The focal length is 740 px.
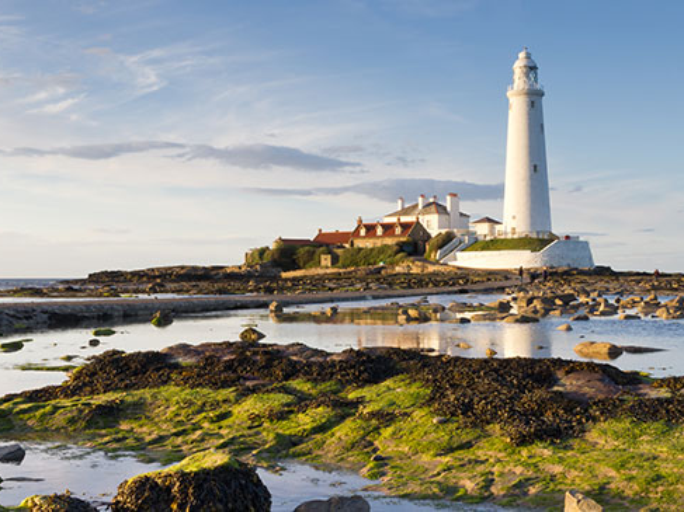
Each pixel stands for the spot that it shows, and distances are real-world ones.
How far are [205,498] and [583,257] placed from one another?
75549mm

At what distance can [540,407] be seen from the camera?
10.1 m

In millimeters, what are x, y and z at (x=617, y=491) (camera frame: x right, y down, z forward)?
(2879, 2469, 7648)

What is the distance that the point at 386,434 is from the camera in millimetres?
10111

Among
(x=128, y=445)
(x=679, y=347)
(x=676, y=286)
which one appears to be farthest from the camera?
(x=676, y=286)

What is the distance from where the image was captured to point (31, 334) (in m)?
27.5

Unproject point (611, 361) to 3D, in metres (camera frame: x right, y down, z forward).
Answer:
(6.44, 2.52, 17.47)

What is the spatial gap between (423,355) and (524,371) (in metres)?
2.95

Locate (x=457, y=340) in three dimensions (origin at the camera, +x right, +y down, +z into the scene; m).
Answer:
(3.60, 2.64, 23.01)

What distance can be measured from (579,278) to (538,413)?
6040cm

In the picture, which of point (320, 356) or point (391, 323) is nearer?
point (320, 356)

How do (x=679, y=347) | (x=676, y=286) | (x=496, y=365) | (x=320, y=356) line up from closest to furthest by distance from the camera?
(x=496, y=365) → (x=320, y=356) → (x=679, y=347) → (x=676, y=286)

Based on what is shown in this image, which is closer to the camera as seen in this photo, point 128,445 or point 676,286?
point 128,445

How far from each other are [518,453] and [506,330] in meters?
17.8

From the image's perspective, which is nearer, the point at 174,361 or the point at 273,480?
the point at 273,480

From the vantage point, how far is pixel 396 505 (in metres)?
7.61

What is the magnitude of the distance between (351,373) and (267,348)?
10.5 ft

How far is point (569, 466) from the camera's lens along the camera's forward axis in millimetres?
8279

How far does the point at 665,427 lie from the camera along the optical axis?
9342mm

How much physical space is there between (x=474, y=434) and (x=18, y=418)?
7.35 m

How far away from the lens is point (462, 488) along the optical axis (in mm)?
8019

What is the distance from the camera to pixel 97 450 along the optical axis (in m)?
10.4

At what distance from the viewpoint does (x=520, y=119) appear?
72884 millimetres
